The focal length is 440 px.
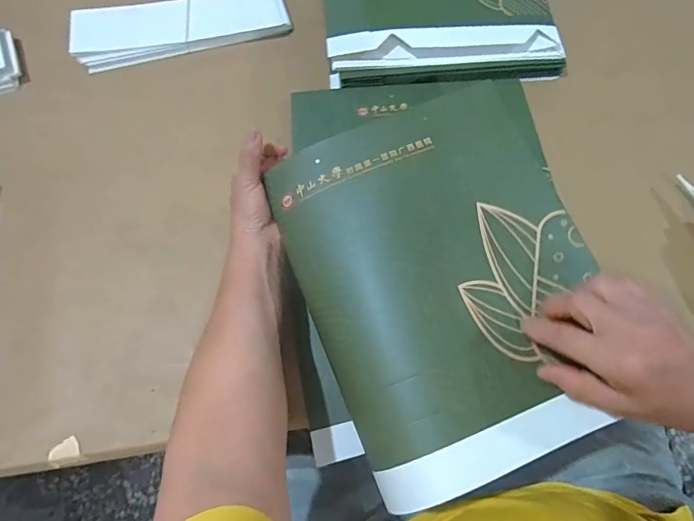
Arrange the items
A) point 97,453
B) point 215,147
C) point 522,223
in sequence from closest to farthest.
point 522,223 < point 97,453 < point 215,147

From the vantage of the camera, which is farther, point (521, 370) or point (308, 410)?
point (308, 410)

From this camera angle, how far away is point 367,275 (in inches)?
16.29

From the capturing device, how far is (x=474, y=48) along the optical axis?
0.58 meters

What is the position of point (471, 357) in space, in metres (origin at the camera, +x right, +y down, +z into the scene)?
(0.110, 0.084, 0.383)

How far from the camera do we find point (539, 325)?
334mm

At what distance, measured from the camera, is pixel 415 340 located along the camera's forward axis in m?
0.40

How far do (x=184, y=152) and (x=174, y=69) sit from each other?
0.455ft

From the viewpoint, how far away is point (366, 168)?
406 mm

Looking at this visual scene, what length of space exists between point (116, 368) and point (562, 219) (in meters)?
0.46

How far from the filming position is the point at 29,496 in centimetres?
104.8

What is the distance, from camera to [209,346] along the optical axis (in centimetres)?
38.0

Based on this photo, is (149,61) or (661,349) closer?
(661,349)

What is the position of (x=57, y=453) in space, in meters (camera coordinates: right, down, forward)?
(-0.266, 0.176, 0.448)

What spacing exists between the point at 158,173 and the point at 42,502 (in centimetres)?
87.9

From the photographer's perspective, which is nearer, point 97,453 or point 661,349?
point 661,349

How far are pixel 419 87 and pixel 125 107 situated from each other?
1.330 feet

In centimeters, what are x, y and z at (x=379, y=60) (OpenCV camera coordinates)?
(4.5, -27.5, 57.8)

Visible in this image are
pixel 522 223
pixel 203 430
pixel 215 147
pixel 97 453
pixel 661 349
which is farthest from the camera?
pixel 215 147

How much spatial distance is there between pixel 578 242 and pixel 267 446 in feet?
0.98

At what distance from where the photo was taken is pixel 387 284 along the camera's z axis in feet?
1.35

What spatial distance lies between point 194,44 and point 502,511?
0.69m

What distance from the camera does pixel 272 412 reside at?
1.211 feet
